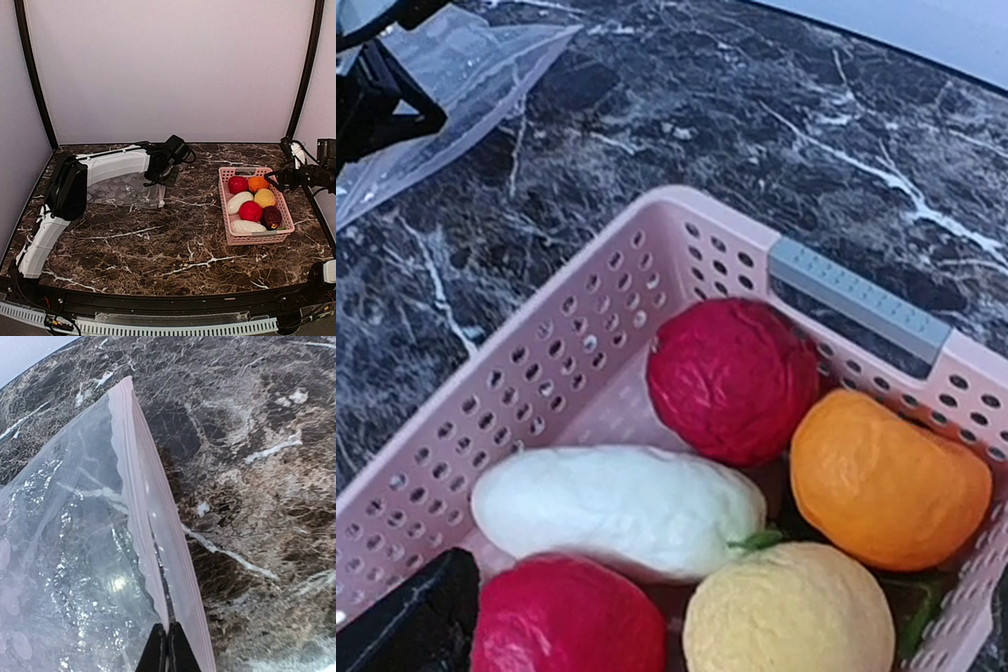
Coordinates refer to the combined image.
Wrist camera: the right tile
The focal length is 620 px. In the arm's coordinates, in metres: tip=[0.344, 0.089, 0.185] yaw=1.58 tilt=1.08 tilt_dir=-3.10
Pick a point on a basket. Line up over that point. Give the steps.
Basket: at (626, 256)
Where the gripper would land: (756, 633)
Offset right in the image ≈ -0.057 m
Offset up in the image ≈ 0.160 m
Image right, in the arm's axes = (cos(yaw), sin(yaw)) = (cos(1.58), sin(1.58)) = (-0.009, 1.000)
Image up, in the arm's axes = (-sin(yaw), cos(yaw)) = (-1.000, -0.009)
Move = offset right × image right + offset up × image up = -0.057 × (-0.009, 1.000) + 0.160 × (-1.000, -0.009) = (-0.159, -0.058) m
New position = tip + move = (0.344, 0.089) + (-0.159, -0.058) = (0.185, 0.031) m
Length of the move = √((-0.159)² + (-0.058)²) = 0.169 m
Already lined up (within 0.02 m)? 0.169 ≥ 0.02, so no
